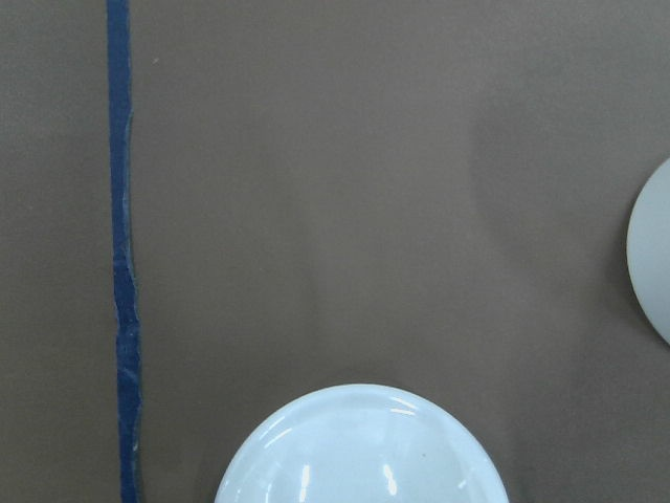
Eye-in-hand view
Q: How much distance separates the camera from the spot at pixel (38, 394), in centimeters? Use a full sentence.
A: The spot at pixel (38, 394) has a depth from the camera of 19.1 cm.
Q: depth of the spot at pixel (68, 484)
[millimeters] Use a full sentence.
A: The distance between the lens and the spot at pixel (68, 484) is 187 mm.
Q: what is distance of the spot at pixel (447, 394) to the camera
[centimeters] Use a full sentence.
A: The spot at pixel (447, 394) appears at a camera distance of 19.2 cm.
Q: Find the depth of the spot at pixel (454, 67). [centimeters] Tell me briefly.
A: The depth of the spot at pixel (454, 67) is 20.6 cm.
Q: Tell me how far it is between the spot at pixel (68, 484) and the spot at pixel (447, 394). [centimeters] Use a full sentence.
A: Taking depth into account, the spot at pixel (68, 484) and the spot at pixel (447, 394) are 15.2 cm apart.
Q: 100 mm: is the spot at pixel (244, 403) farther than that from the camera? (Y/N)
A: Y
